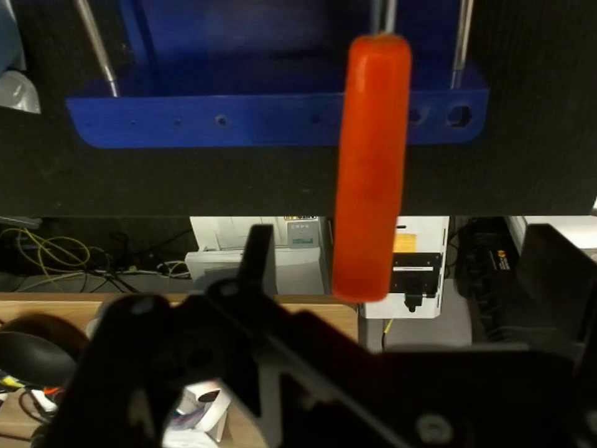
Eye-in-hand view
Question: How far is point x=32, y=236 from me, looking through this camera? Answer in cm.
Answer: 166.2 centimetres.

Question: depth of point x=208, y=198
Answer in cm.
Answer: Roughly 33.8 centimetres.

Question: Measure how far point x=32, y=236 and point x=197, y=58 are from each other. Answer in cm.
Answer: Around 164.9 centimetres.

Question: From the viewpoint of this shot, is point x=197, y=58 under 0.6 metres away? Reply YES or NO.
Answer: YES

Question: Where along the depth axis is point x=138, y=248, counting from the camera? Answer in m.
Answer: The camera is 1.635 metres from point x=138, y=248.

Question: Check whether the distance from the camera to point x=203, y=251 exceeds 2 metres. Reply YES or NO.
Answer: NO

